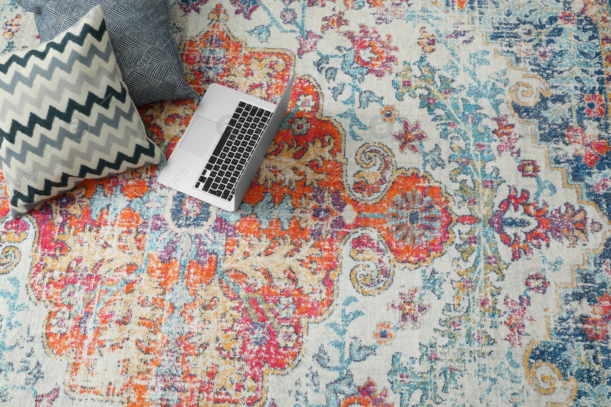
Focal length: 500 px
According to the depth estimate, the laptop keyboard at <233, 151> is 1.37 m from the camera.
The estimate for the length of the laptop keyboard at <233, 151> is 0.27 m.
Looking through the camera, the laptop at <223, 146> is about 1.38 m away.
